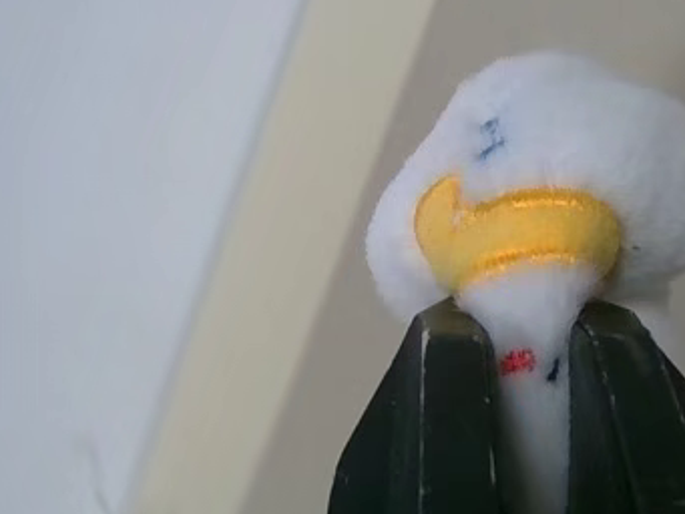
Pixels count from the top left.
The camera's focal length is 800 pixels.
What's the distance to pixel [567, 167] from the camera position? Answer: 8.6 cm
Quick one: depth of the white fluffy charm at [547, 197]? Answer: 8.5 cm
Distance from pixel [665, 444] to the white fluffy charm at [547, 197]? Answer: 3.1 cm
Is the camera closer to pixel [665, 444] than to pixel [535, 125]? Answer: Yep
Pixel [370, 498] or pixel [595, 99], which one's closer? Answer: Pixel [370, 498]
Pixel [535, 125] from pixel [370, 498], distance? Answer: 4.7 cm
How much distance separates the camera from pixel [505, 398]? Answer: 7.7 cm
